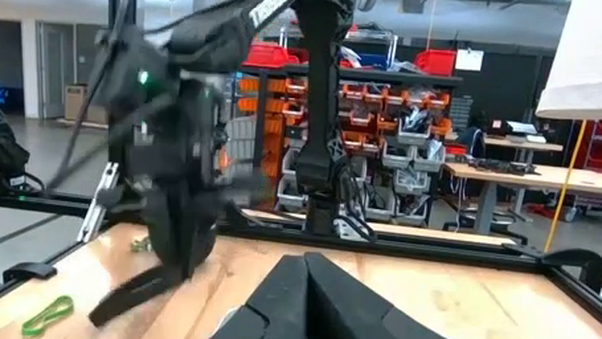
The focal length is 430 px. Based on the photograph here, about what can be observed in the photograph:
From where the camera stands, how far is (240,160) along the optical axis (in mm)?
2755

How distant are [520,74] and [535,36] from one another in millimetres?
1084

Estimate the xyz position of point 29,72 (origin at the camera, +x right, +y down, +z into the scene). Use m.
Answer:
(-3.165, -1.138, 4.746)

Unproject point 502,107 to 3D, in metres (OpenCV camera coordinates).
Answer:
(1.652, -0.502, 3.746)

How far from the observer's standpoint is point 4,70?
185.81 inches

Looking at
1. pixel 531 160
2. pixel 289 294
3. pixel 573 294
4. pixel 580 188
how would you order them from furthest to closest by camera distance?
pixel 531 160
pixel 580 188
pixel 573 294
pixel 289 294

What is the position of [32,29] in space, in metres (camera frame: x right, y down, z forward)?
(-3.100, -1.613, 4.721)

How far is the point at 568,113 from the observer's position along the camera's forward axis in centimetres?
26.9

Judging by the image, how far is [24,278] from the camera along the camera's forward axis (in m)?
0.49

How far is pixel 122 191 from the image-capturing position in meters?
0.69

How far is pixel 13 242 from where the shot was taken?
8.354 ft

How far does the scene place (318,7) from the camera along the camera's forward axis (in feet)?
2.06

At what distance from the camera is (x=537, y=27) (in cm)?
454.9

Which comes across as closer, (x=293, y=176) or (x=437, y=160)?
(x=437, y=160)

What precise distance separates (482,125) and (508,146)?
10.77 inches

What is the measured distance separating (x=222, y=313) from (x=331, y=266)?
1.370 feet

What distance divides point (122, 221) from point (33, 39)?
5.14 meters

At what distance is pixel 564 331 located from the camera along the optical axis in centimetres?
52.9

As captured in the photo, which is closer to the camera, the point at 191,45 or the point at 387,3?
the point at 191,45

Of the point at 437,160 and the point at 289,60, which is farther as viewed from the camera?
the point at 289,60

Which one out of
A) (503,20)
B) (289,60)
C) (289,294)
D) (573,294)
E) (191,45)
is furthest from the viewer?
(503,20)

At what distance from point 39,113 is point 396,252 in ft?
17.36

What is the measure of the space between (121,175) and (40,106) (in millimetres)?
5011
